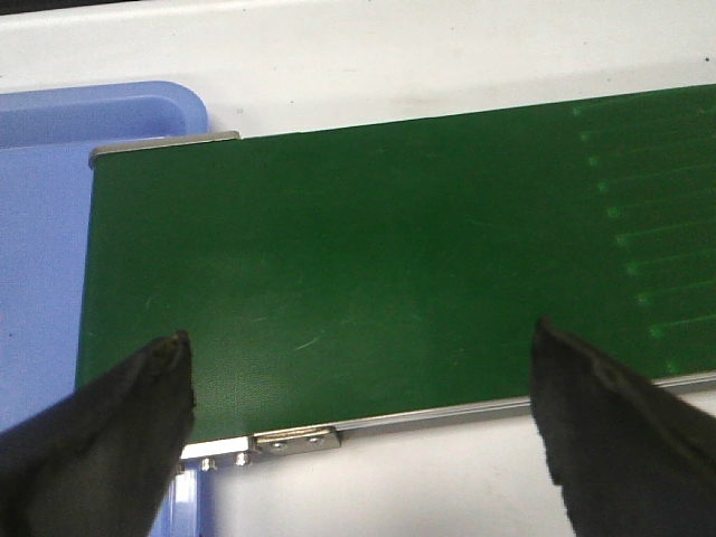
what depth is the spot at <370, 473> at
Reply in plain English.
From where the picture was taken, the spot at <370, 473> is about 27.6 cm away.
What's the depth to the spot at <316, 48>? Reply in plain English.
Measured from the camera, the spot at <316, 48> is 39.4 cm away.
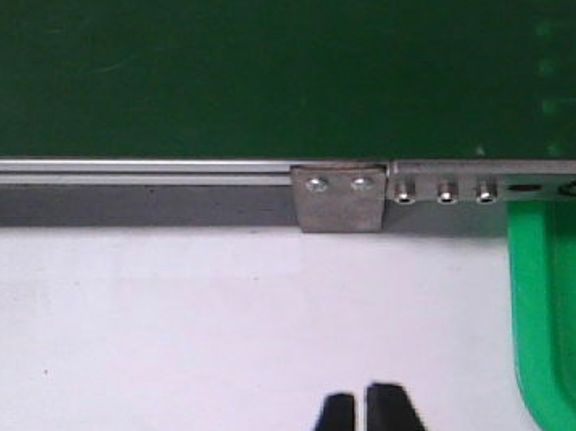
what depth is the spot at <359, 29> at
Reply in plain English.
From where the picture was taken, the spot at <359, 29> is about 28.2 cm away.
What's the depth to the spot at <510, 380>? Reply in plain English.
Measured from the camera, the spot at <510, 380> is 30.6 cm away.
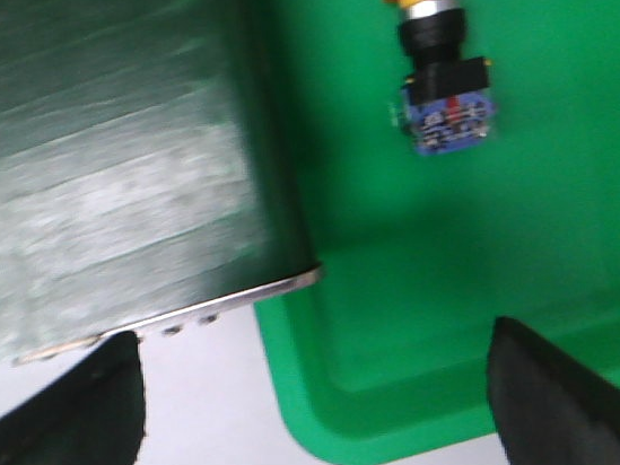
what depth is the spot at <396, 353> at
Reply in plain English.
From where the picture was taken, the spot at <396, 353> is about 27.7 cm away.
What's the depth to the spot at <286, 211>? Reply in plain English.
Measured from the camera, the spot at <286, 211> is 20.1 cm away.
